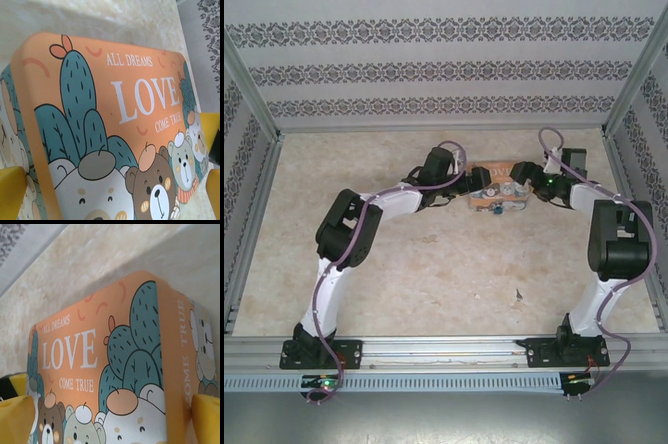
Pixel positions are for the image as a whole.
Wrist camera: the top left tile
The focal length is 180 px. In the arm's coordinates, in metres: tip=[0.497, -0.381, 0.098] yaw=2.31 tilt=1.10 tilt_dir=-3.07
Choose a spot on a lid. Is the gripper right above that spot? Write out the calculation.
Lid: pixel (123, 105)
Where the gripper would land: (116, 177)
Error right in the picture ~ 0.000 m
Error up in the picture ~ 0.040 m
Picture right, in the arm's axes = (cos(yaw), sin(yaw)) = (cos(2.31), sin(2.31)) = (-0.674, 0.739)
Picture up, in the arm's axes = (-sin(yaw), cos(yaw)) = (-0.739, -0.674)
Move = error right * picture right + error up * picture up = 0.000 * (-0.674, 0.739) + 0.040 * (-0.739, -0.674) = (-0.030, -0.027) m
New position = tip + move = (0.497, -0.381) + (-0.030, -0.027) = (0.467, -0.408) m
Length of the move = sqrt((-0.030)**2 + (-0.027)**2) = 0.040 m
Lined up (within 0.02 m)? 0.040 >= 0.02, so no
